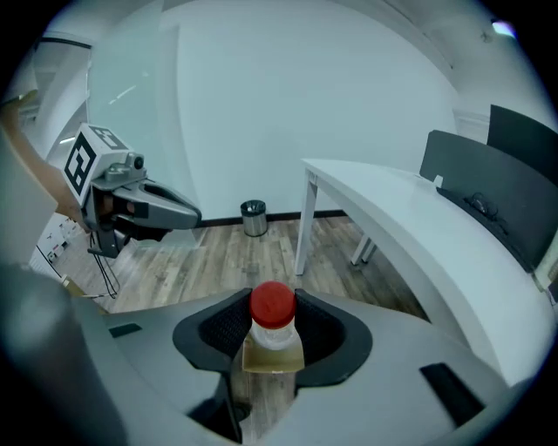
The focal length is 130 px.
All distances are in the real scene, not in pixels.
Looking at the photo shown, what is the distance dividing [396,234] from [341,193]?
177mm

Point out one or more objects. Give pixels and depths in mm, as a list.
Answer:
- bottle (273,307): 89 mm

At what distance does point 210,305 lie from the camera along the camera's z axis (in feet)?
0.237

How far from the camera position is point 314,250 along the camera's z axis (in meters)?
1.125

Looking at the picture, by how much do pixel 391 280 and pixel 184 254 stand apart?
1797 mm

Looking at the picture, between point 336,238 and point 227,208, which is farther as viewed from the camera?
point 227,208

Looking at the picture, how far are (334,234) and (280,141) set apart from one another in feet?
3.383

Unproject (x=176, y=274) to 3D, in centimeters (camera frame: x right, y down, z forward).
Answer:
(-82.7, 42.0, 89.6)

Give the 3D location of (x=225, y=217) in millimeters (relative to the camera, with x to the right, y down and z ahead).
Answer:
(-577, -73, 1421)

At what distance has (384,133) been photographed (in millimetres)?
1026

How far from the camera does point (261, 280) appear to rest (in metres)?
0.896

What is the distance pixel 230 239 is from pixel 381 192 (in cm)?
124.7

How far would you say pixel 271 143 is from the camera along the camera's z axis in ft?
3.453

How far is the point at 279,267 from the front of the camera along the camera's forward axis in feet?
3.238

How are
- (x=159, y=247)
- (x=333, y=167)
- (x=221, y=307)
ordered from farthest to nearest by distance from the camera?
1. (x=159, y=247)
2. (x=333, y=167)
3. (x=221, y=307)

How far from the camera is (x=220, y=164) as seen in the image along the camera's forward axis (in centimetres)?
110.2

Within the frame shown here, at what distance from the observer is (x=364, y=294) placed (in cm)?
75.2

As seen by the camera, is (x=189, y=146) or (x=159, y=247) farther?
(x=159, y=247)
